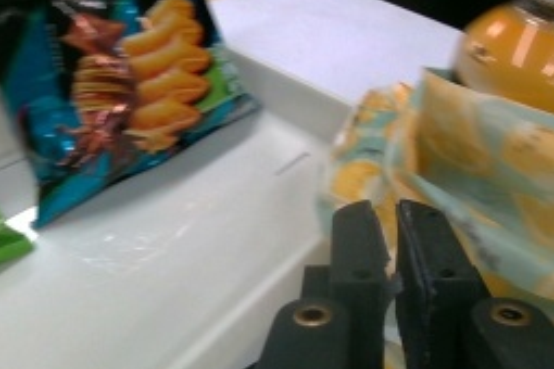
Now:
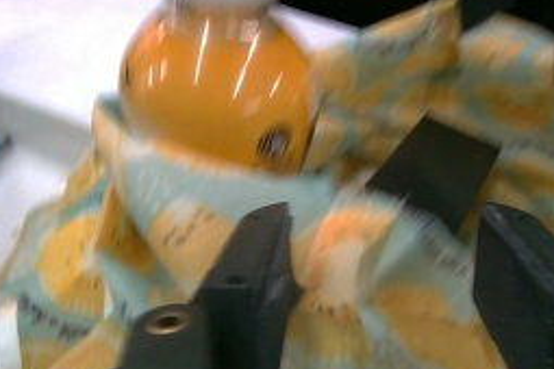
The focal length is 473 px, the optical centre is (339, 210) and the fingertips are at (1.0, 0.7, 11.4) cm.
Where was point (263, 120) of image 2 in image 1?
out of view
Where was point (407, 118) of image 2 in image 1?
out of view
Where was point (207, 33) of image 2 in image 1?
[540, 25]
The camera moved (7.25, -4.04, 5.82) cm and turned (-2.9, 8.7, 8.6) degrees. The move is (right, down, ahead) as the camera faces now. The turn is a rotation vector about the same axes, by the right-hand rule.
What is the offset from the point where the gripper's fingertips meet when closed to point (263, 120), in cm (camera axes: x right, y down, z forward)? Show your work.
Same point in image 1: out of view, so can't triangulate
Depth by eye ≈ 13.1 cm
Right of the camera = (x - centre x) * depth / focal length = (263 - 339) * 13.1 / 473 = -2.1 cm
Down from the camera = (y - centre y) * depth / focal length = (120 - 210) * 13.1 / 473 = -2.5 cm
From the fingertips = (right, down, depth) - fingertips = (-2.1, -2.5, 13.1) - (1.0, 0.7, 11.4) = (-3.1, -3.2, 1.7) cm
Between the fingers? no
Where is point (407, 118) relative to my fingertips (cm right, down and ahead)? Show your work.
Same point in image 1: out of view, so can't triangulate
Depth by eye ≈ 28.0 cm
Right of the camera = (x - centre x) * depth / focal length = (407 - 339) * 28.0 / 473 = 4.0 cm
Down from the camera = (y - centre y) * depth / focal length = (118 - 210) * 28.0 / 473 = -5.4 cm
From the fingertips = (right, down, depth) - fingertips = (4.0, -5.4, 28.0) - (1.0, 0.7, 11.4) = (3.0, -6.1, 16.6) cm
Between the fingers? no
